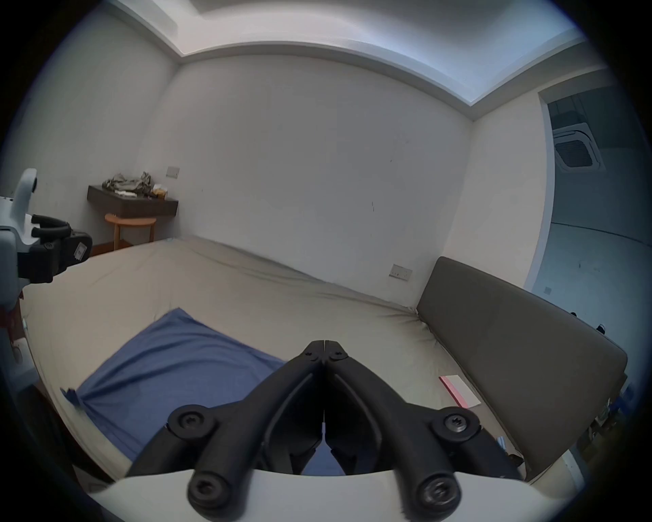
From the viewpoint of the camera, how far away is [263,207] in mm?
1361

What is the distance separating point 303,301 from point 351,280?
0.54m

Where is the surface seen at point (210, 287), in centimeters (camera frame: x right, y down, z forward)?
(-54.6, 12.4, 79.8)

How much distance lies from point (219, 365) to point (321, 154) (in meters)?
1.39

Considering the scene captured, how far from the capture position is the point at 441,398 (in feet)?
1.78

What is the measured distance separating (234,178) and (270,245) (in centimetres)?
62.0

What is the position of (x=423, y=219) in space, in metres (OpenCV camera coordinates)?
(0.755, -0.328, 1.351)

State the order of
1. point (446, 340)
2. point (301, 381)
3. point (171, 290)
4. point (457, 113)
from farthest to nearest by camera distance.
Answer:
point (457, 113) → point (446, 340) → point (171, 290) → point (301, 381)

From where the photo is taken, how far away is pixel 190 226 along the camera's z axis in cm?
139.7

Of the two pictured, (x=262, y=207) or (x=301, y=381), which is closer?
(x=301, y=381)

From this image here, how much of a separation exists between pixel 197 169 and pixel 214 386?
165.8 cm

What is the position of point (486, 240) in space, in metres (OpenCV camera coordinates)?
(1.005, -0.131, 0.935)

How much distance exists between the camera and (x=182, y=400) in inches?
11.12

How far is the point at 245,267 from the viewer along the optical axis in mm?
1157

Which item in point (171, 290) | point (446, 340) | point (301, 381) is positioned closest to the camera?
point (301, 381)

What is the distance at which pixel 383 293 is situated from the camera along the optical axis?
1.48m

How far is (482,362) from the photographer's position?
0.64m

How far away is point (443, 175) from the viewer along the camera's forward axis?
127.1cm

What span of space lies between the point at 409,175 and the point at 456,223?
1.751 ft

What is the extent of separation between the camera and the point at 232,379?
417 millimetres

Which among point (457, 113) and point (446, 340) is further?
point (457, 113)

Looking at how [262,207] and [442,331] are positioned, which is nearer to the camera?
[442,331]

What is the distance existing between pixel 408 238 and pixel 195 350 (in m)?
1.45
